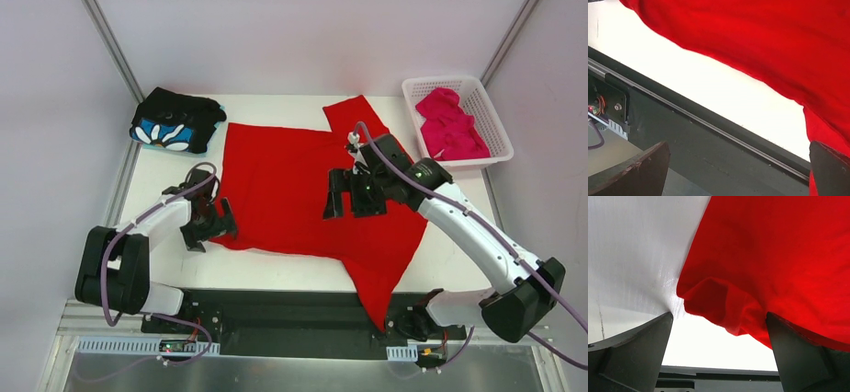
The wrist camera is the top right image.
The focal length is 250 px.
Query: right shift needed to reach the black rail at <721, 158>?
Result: no
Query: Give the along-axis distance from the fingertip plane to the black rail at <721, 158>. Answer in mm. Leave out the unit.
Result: 133
